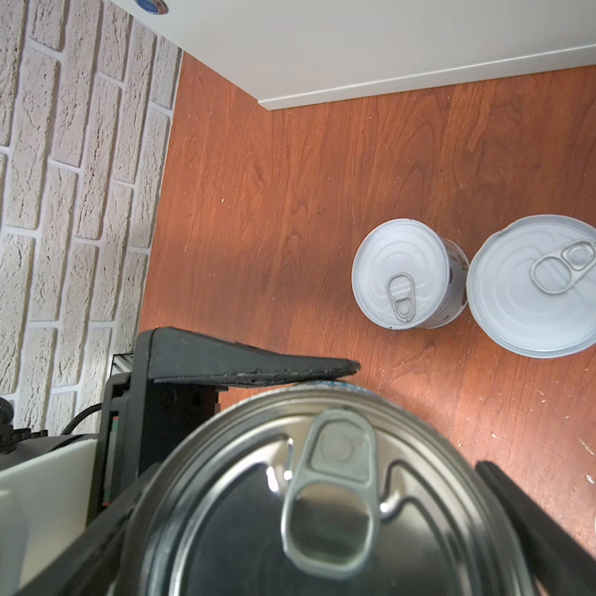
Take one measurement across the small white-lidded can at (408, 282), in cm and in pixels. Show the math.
Physical span ~ 7.2 cm
Edges: (405, 328), (414, 220)
Span in pixels = sqrt((414 - 405)**2 + (328 - 220)**2) = 108 px
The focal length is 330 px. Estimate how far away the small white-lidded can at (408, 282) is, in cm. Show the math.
Distance from the camera = focal length * physical span / span in pixels = 330 * 7.2 / 108 = 22.0 cm
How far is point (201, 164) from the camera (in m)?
0.534
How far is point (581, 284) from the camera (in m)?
0.176
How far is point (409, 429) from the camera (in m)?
0.067
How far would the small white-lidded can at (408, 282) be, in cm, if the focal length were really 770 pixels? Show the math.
Distance from the camera = focal length * physical span / span in pixels = 770 * 7.2 / 108 = 51.3 cm
